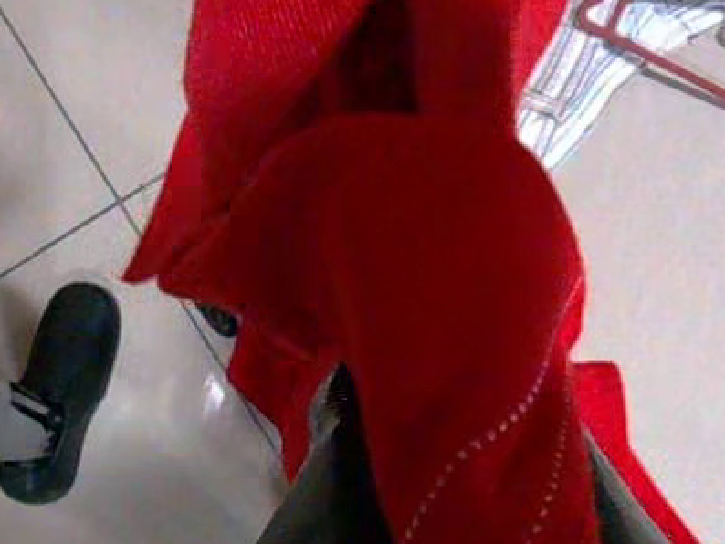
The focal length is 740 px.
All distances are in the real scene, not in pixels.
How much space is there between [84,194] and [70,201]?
0.58 inches

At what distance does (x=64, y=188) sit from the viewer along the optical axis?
67.1 centimetres

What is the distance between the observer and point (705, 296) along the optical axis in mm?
666

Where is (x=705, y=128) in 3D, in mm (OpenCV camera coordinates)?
(314, -130, 674)

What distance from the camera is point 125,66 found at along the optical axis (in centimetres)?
68.0

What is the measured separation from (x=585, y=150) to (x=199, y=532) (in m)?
0.49

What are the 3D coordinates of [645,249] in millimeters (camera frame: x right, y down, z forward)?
(259, -20, 668)

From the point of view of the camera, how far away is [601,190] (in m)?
0.67

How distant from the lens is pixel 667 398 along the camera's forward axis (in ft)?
2.16

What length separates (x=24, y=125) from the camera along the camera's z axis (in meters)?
0.68

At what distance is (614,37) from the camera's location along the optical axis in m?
0.64

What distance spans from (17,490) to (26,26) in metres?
0.41

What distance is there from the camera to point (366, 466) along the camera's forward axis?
0.06 meters

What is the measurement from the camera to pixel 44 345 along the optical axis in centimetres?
61.8

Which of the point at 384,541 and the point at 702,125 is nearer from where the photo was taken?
the point at 384,541

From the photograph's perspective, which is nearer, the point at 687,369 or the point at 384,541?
the point at 384,541

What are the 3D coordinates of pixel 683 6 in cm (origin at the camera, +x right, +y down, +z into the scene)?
(28.2, -23.2, 65.4)

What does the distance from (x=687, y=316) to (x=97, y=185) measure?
55.0 cm

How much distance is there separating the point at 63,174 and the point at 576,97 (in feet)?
1.50

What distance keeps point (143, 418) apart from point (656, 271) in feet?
1.59

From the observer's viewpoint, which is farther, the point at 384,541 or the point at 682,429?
the point at 682,429
